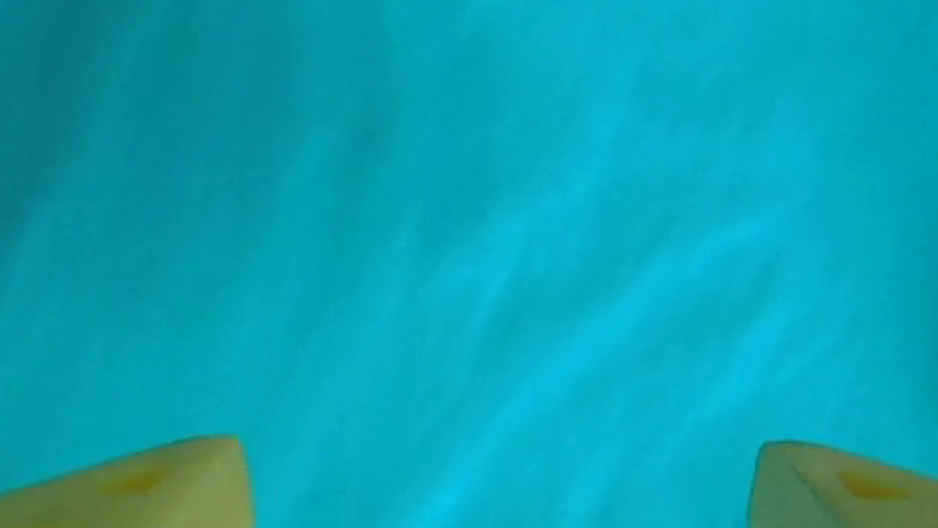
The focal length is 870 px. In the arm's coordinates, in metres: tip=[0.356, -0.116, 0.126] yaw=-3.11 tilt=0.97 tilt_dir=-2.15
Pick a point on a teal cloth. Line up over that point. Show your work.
Teal cloth: pixel (297, 67)
Spot straight below the gripper: (157, 443)
Offset right in the image ≈ 0.025 m
Offset up in the image ≈ 0.087 m
Image right, in the arm's axes = (cos(yaw), sin(yaw)) = (cos(-3.11), sin(-3.11)) = (-1.000, -0.032)
Image up, in the arm's axes = (-sin(yaw), cos(yaw)) = (0.032, -1.000)
Move = offset right × image right + offset up × image up = 0.025 × (-1.000, -0.032) + 0.087 × (0.032, -1.000) = (-0.022, -0.088) m
Target = tip + move = (0.356, -0.116) + (-0.022, -0.088) = (0.334, -0.204) m
Length of the move = √((-0.022)² + (-0.088)²) = 0.091 m
Lined up before the move (within 0.02 m)? 0.091 ≥ 0.02, so no
